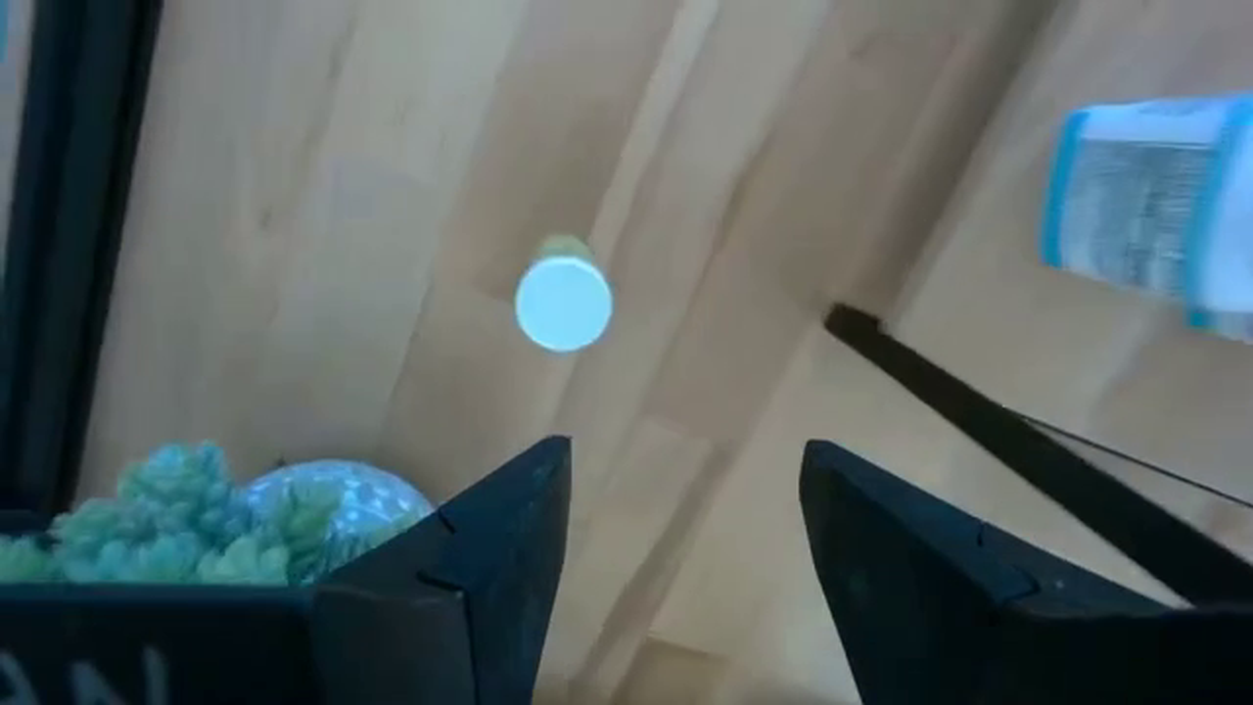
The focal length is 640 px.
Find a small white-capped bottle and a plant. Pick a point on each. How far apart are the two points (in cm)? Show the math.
Small white-capped bottle: at (564, 306), depth ≈ 17.7 cm
Plant: at (216, 498), depth ≈ 17.0 cm
Difference across the image ≈ 10.8 cm
Depth difference = 17.7 - 17.0 = 0.7 cm
Straight-line distance = √(difference across the image² + depth difference²) = √(10.8² + 0.7²) = 10.8 cm
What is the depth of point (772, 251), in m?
0.24
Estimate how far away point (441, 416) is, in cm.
25.0
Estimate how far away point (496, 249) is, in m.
0.23
